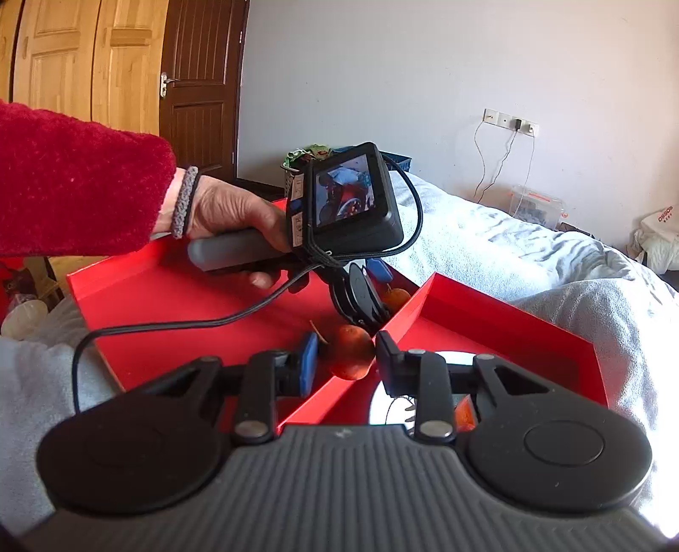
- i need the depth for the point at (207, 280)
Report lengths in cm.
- Roughly 33.5cm
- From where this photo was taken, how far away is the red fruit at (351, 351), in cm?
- Roughly 13.2cm
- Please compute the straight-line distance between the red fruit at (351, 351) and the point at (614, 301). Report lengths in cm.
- Roughly 38.7cm
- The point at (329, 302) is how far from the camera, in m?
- Roughly 0.364m
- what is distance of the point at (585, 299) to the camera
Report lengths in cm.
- Roughly 32.4cm
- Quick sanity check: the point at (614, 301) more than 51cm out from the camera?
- Nope
